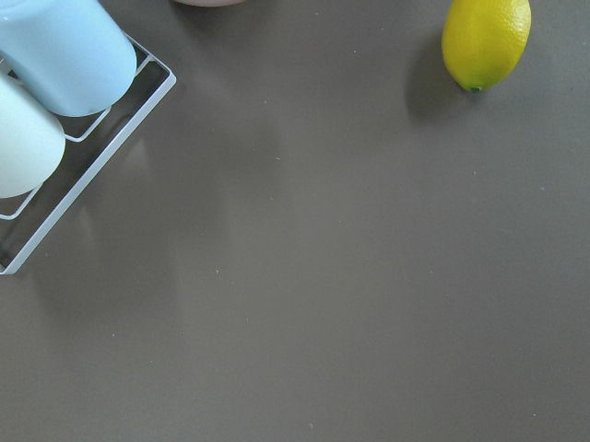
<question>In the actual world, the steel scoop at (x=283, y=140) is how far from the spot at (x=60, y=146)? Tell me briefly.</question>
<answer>The camera can't see the steel scoop from here.</answer>
<question>Find the distance between the cup rack and the camera. Tell me briefly.</question>
<answer>38.0 cm, roughly.</answer>
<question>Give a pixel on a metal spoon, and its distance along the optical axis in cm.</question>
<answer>I can't tell, because I don't see any metal spoon.</answer>
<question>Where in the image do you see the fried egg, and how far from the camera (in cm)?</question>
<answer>I can't answer that: there isn't a fried egg in the photo.</answer>
